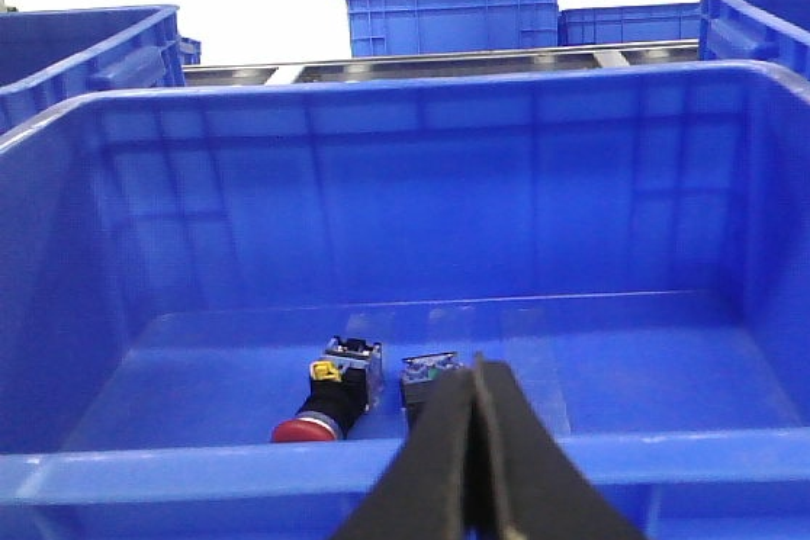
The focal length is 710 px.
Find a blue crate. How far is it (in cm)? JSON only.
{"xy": [485, 19], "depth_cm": 138.3}
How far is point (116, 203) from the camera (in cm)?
45.1
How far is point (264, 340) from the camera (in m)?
0.467
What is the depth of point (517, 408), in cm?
9.7
